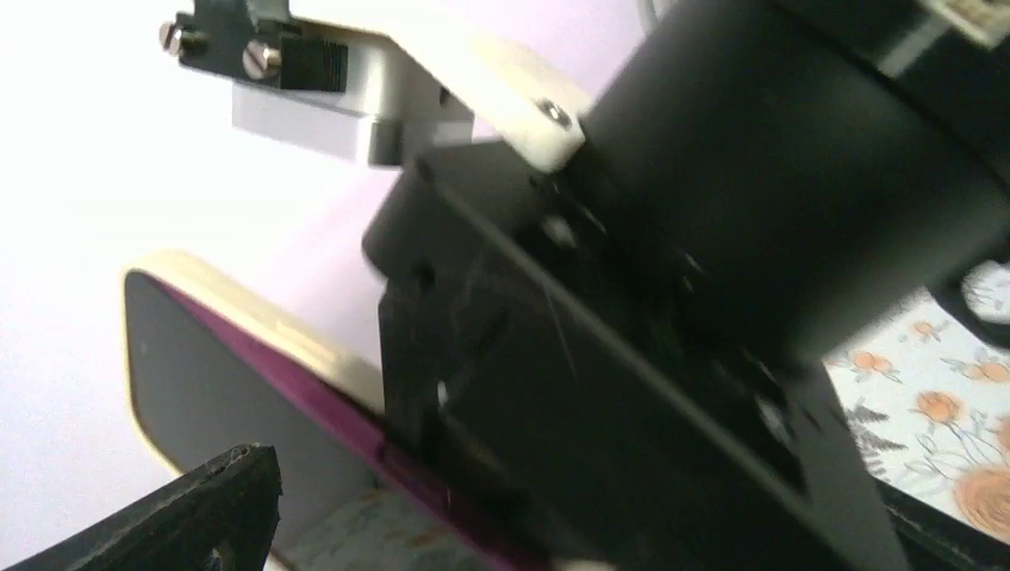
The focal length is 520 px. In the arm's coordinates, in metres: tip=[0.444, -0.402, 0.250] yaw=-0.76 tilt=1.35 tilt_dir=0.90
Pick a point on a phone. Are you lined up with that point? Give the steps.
Phone: at (239, 380)
Going straight down, the gripper lands at: (545, 509)
Offset right in the picture ~ -0.064 m
Offset up in the picture ~ 0.028 m
Picture right, in the arm's axes = (cos(yaw), sin(yaw)) = (cos(-0.76), sin(-0.76)) = (0.725, -0.689)
Picture up, in the arm's axes = (-sin(yaw), cos(yaw)) = (0.689, 0.725)
Move = offset right * picture right + offset up * picture up = -0.064 * (0.725, -0.689) + 0.028 * (0.689, 0.725) = (-0.027, 0.064) m
Goal = tip + move = (0.444, -0.402) + (-0.027, 0.064) = (0.417, -0.338) m
Length of the move = sqrt((-0.027)**2 + 0.064**2) = 0.069 m
Lined up (within 0.02 m)? 0.069 >= 0.02, so no
